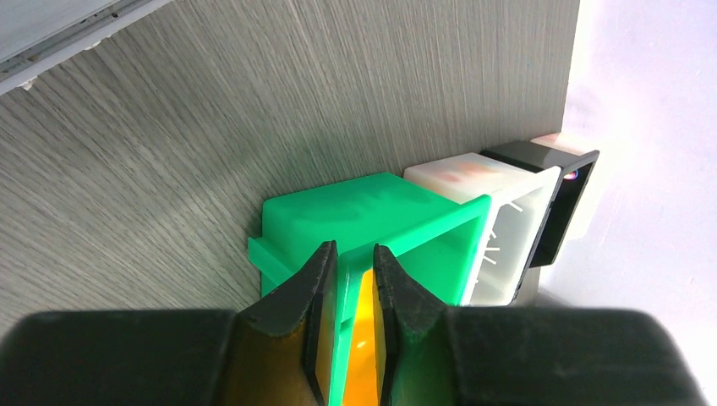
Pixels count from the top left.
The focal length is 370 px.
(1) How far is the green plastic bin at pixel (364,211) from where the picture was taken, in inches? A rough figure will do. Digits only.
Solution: 8
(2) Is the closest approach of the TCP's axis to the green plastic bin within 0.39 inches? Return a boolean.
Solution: False
